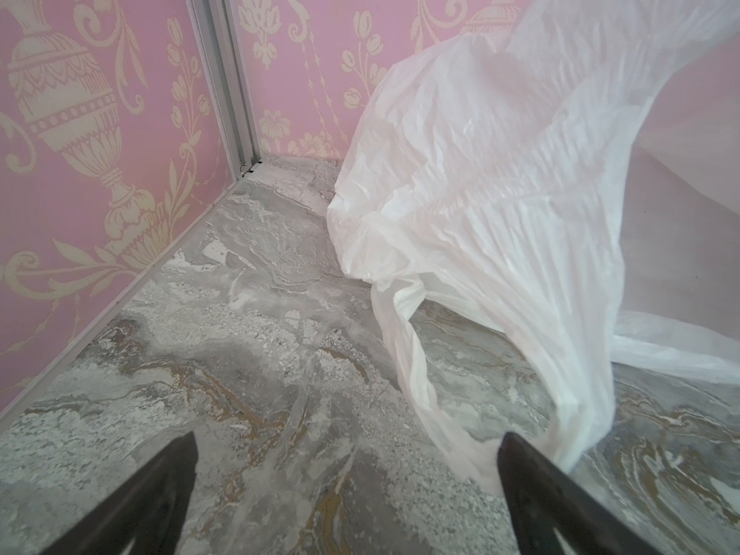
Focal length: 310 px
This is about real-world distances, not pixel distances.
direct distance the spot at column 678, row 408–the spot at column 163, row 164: 0.469 m
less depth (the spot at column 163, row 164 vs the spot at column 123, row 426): The spot at column 123, row 426
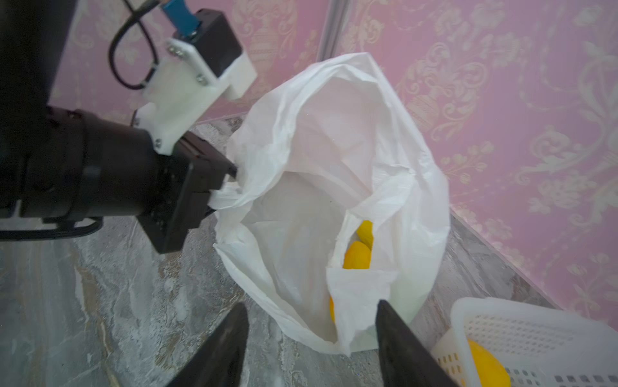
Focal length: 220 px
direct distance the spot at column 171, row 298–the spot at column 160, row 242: 0.177 m
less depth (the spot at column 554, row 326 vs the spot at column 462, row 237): The spot at column 554, row 326
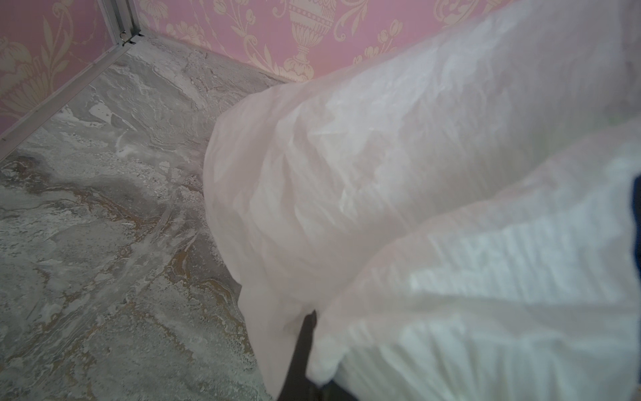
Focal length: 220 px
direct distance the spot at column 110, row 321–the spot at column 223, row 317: 0.088 m
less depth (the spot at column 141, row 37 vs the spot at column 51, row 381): The spot at column 51, row 381
